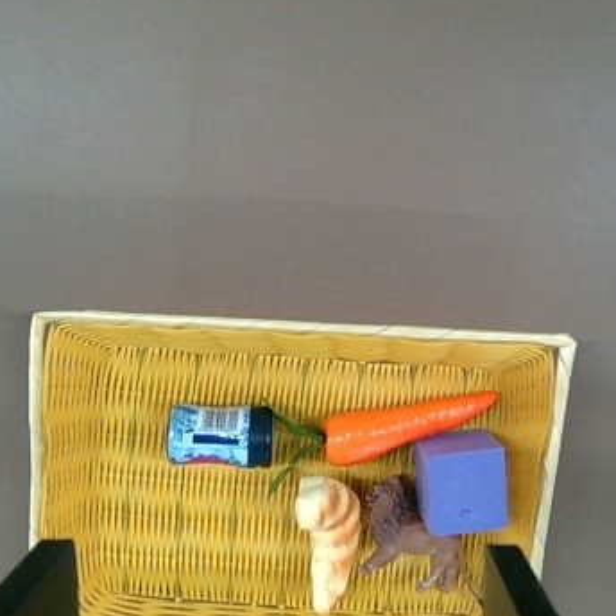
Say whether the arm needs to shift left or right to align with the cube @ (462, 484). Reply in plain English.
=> To line up with the cube @ (462, 484), the gripper must shift right.
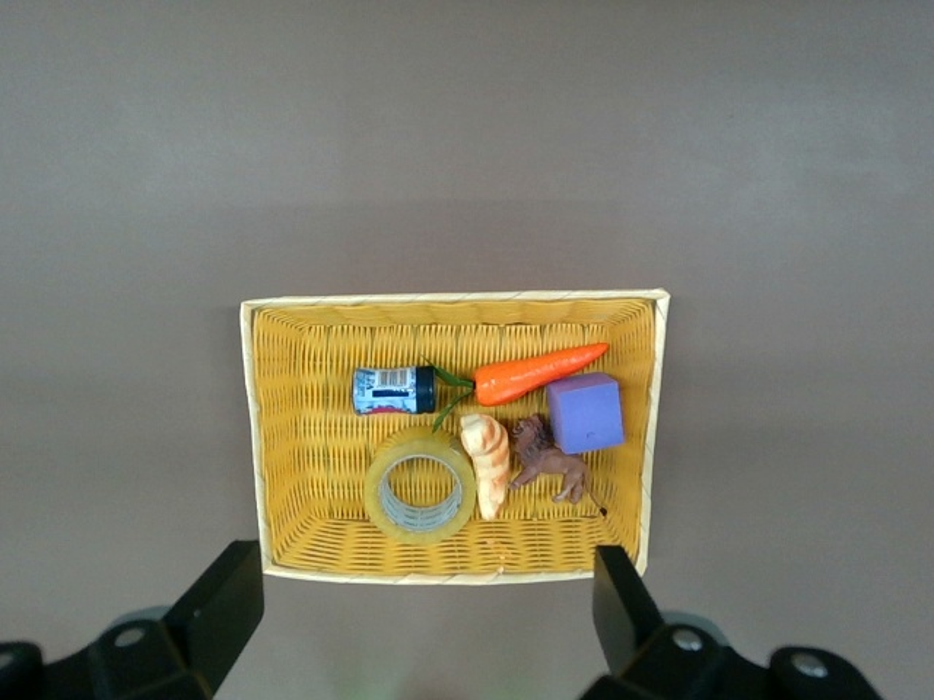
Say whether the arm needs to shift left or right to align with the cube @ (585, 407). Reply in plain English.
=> To line up with the cube @ (585, 407), the gripper must shift right.
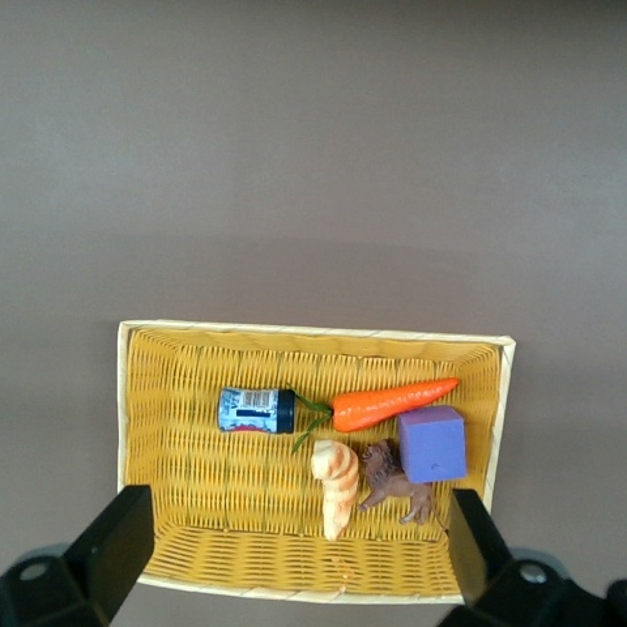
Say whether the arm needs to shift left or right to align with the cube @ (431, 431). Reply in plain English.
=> To line up with the cube @ (431, 431), the gripper must shift right.
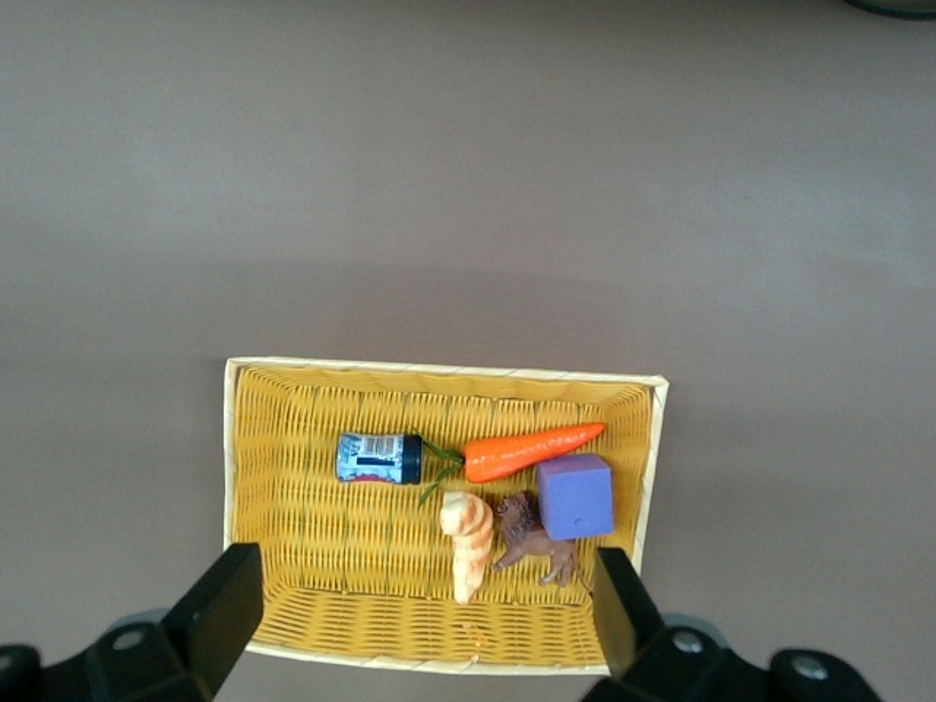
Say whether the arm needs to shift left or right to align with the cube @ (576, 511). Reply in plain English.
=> To line up with the cube @ (576, 511), the gripper must shift right.
